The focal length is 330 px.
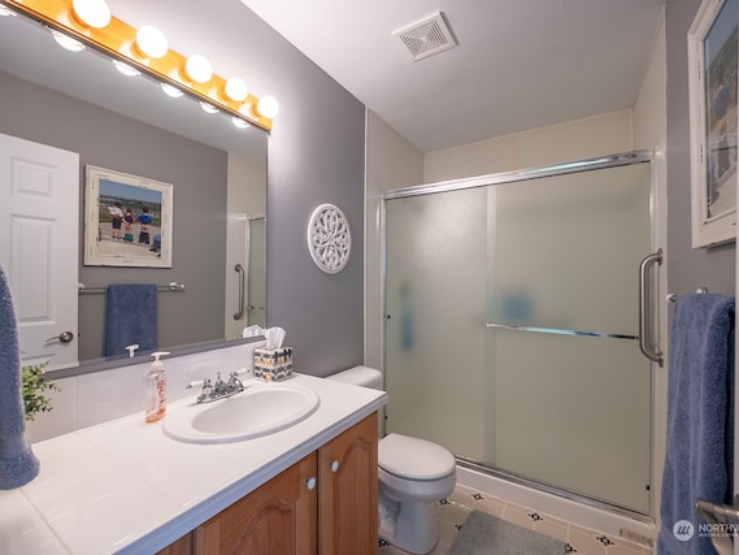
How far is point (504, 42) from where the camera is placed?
1561mm

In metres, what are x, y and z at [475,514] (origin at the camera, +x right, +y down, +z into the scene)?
(0.57, 1.28, 1.80)

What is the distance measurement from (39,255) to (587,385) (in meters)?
2.33

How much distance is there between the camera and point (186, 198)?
1185 mm

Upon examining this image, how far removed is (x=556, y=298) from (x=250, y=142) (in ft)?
5.75

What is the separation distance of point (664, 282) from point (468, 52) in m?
1.38

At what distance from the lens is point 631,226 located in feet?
5.47

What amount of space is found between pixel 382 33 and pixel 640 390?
2.11 meters

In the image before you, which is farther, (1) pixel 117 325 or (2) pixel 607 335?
(2) pixel 607 335

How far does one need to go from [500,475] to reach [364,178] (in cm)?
198

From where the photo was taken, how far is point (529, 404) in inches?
76.2

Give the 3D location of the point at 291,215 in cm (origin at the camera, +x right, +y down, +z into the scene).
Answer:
(-38, -30, 158)

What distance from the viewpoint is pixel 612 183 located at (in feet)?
5.59

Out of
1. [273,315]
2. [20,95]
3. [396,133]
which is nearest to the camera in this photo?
[20,95]

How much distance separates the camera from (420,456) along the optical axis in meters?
1.60

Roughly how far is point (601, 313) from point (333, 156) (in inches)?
65.2

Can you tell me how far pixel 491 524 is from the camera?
172cm

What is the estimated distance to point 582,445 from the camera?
5.95 feet

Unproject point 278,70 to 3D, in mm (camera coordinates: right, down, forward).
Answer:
(-429, -966, 1524)

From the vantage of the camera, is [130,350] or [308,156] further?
[308,156]

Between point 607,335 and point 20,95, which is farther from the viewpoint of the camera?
point 607,335

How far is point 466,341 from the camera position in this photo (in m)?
2.10

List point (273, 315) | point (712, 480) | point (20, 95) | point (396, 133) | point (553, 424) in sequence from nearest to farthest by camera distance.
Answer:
1. point (712, 480)
2. point (20, 95)
3. point (273, 315)
4. point (553, 424)
5. point (396, 133)
